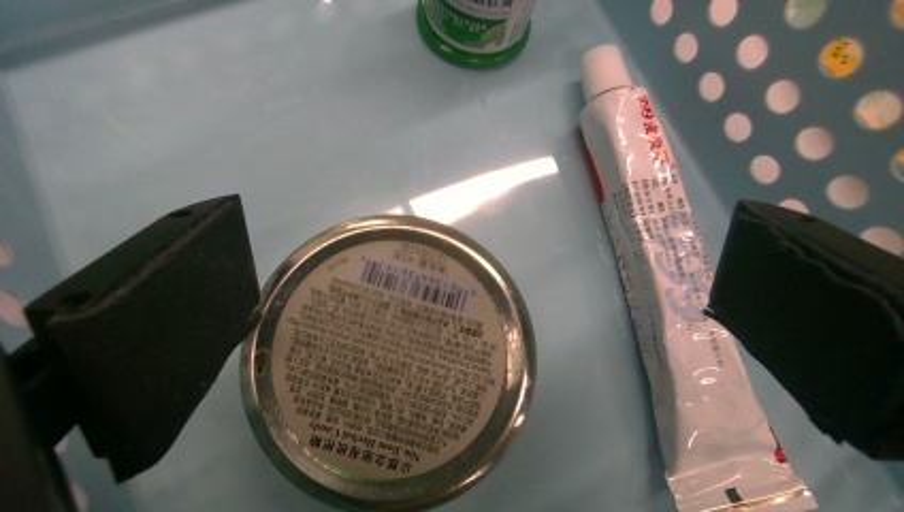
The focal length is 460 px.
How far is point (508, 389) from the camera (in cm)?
10.7
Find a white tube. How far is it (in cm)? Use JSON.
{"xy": [672, 310], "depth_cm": 12.5}
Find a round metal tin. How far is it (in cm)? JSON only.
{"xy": [389, 357], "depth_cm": 10.7}
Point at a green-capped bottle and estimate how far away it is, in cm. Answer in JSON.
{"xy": [476, 26], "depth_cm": 13.9}
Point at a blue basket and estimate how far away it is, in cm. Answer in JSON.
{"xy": [128, 118], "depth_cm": 13.9}
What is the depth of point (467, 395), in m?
0.106
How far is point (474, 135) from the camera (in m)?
0.149
